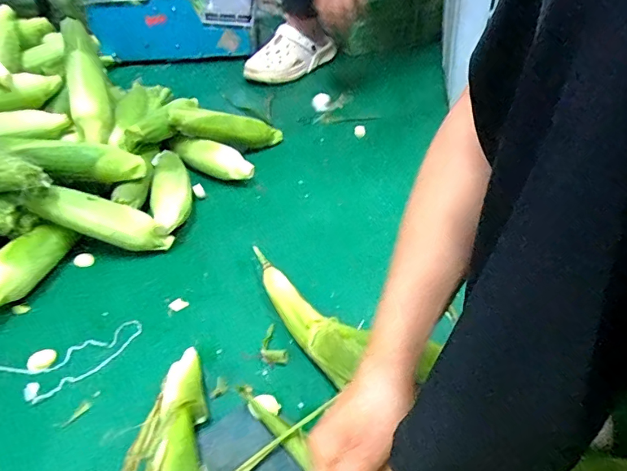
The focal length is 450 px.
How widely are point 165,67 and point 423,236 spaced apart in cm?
115.3

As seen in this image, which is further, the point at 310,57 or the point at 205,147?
the point at 310,57

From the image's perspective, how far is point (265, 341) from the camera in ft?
1.721

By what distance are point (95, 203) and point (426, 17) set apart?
1089 millimetres

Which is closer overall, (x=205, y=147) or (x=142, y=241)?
(x=142, y=241)

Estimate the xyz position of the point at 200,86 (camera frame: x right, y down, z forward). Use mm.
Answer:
(-304, -398, 1189)

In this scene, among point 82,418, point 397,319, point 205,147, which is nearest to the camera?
point 397,319

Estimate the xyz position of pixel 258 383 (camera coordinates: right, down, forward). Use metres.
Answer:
(-0.060, 0.162, 0.489)

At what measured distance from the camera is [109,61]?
120.1cm

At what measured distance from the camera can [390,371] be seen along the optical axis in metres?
0.312

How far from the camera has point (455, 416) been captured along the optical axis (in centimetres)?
28.3

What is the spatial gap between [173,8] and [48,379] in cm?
107.8

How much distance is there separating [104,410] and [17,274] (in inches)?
8.98

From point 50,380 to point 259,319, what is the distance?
0.790 feet

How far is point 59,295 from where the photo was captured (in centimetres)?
58.5

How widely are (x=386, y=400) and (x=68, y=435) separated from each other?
34.0 centimetres

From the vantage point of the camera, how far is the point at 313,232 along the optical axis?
2.324 feet

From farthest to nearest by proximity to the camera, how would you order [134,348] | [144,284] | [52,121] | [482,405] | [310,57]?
[310,57] > [52,121] > [144,284] > [134,348] > [482,405]

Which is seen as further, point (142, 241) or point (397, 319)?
point (142, 241)

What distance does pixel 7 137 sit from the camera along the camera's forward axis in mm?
648

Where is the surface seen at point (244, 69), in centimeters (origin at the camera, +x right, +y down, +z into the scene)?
(-18.3, -43.9, 117.3)

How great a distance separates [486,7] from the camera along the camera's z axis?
0.794 metres

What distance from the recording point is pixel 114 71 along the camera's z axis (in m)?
1.236
